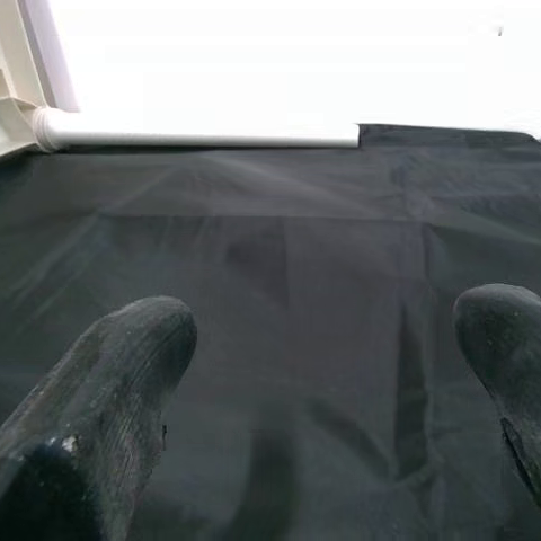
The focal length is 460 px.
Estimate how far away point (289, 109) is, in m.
0.559
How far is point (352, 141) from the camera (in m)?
0.524
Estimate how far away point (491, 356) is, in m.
0.088
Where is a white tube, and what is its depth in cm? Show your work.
Position in the image: (58, 129)
Opposite edges: (34, 129), (358, 129)
Apparent span = 358 - 34 = 324 px
Physical span ≈ 37.3 cm
Distance = focal length · physical span / apparent span = 460 · 37.3 / 324 = 53.0 cm
